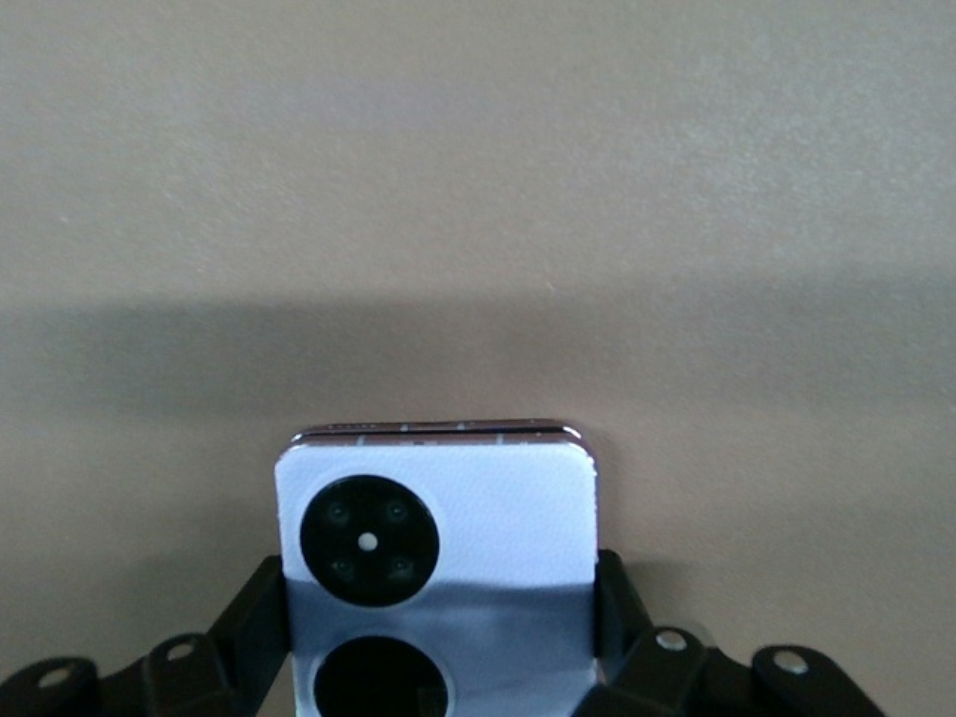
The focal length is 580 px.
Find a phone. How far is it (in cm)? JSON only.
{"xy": [439, 541], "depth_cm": 12.8}
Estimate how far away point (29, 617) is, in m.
0.16
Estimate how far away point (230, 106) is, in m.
0.13
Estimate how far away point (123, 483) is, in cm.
14.8
